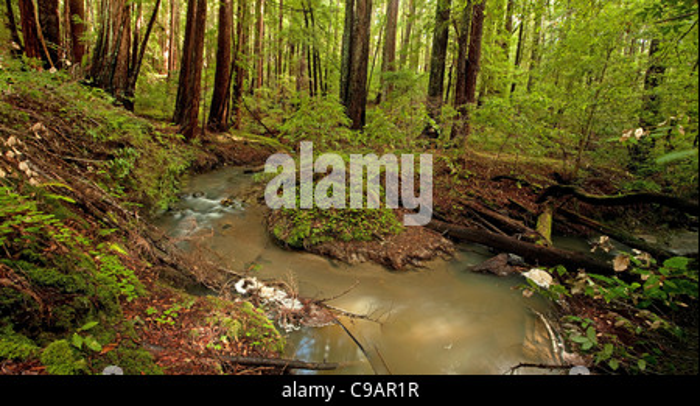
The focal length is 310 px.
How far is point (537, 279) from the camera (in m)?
3.297
